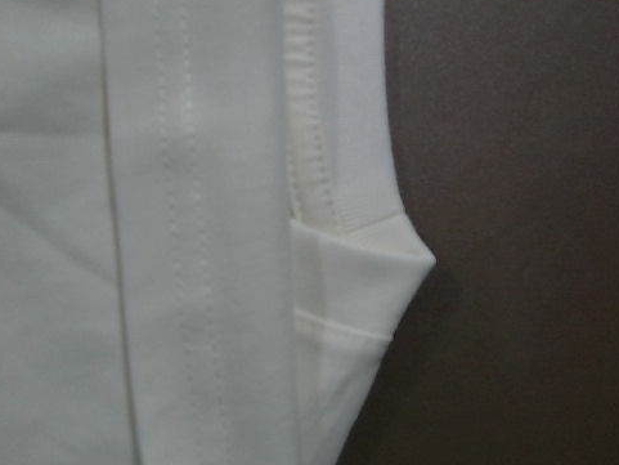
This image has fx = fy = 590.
The picture puts the point at (97, 388) at a depth of 0.14 m.
Along the camera's viewing axis, the point at (178, 49) is 0.15 m out.
In this image, the depth of the point at (467, 117) is roughly 0.16 m.
The point at (102, 120) has a depth from the camera of 0.14 m.
As the crow flies, the point at (102, 120) to the point at (412, 229) is 0.08 m.
From the viewpoint of this photo, the point at (556, 258) is 0.16 m away.
The point at (556, 258) and the point at (465, 204) are 0.03 m apart.
Seen from the camera, the point at (465, 204) lies at a depth of 0.16 m.
